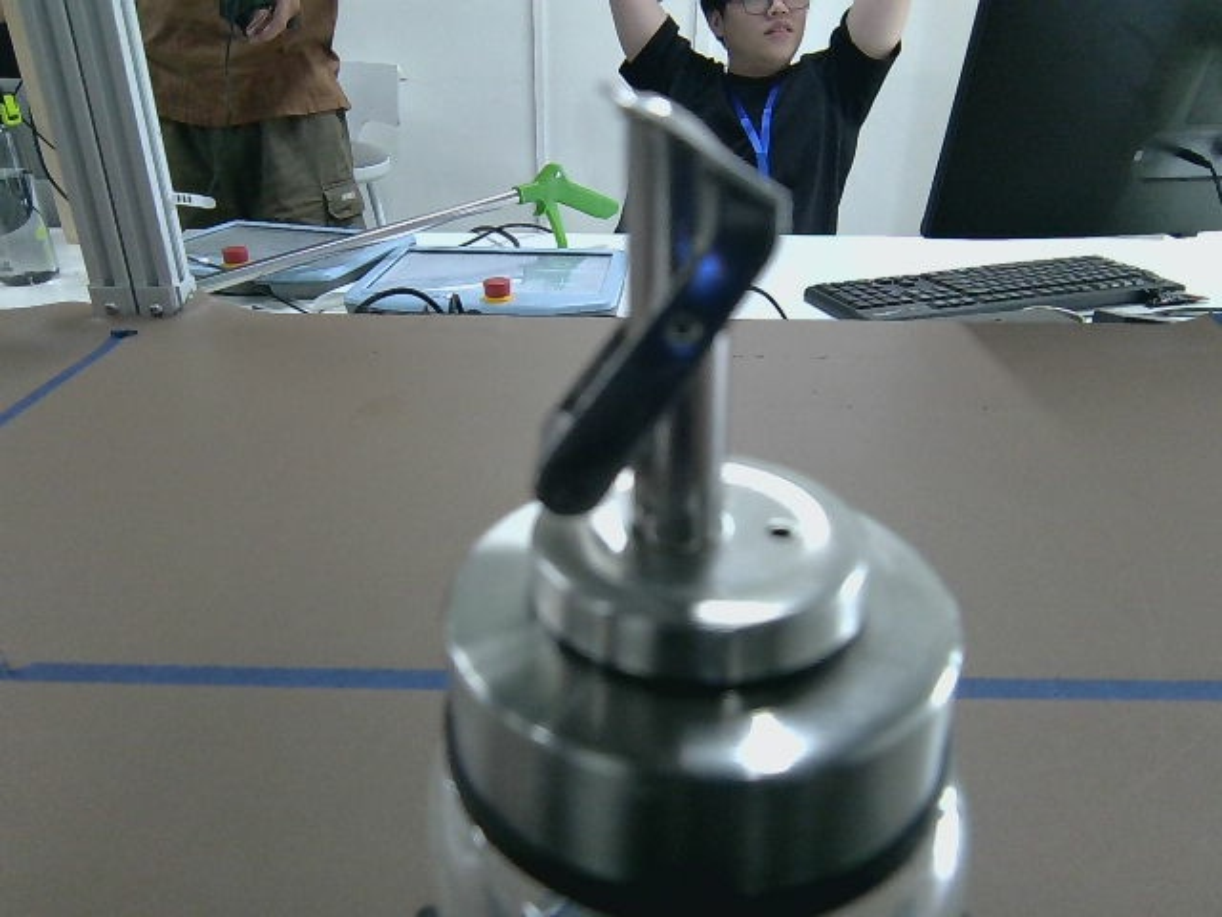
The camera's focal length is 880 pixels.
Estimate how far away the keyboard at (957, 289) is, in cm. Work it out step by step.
Actual size ≈ 43.6 cm
Edges: (806, 296), (1167, 280)
Apparent size = sqrt((1167 - 806)^2 + (296 - 280)^2) = 361 px
Distance from the camera = focal length * actual size / apparent size = 880 * 43.6 / 361 = 106.3 cm
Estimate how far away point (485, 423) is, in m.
0.50
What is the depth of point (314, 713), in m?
0.30
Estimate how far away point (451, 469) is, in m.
0.46
